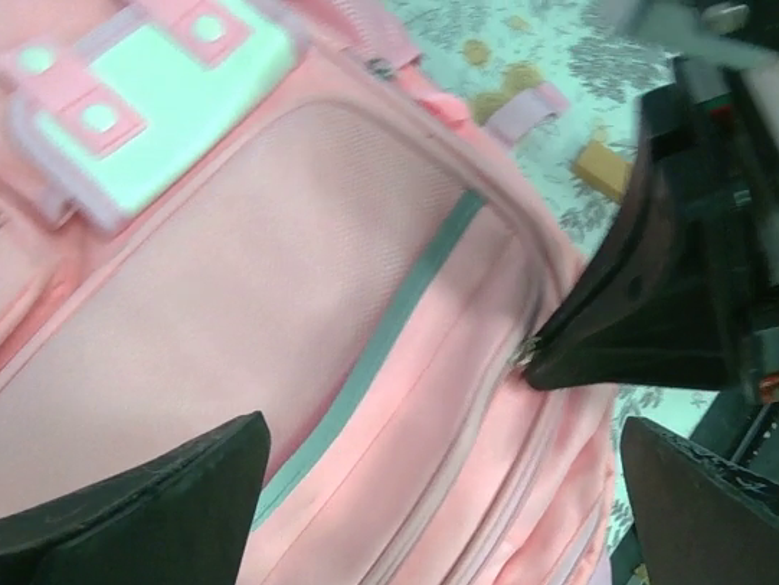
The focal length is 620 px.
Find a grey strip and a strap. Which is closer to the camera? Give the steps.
Grey strip: pixel (470, 205), depth ≈ 25.5 cm
Strap: pixel (542, 104), depth ≈ 44.0 cm
Depths: 25.5 < 44.0
Closer: grey strip
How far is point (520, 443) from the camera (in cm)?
25.1
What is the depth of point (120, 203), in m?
0.230
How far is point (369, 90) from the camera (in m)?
0.264
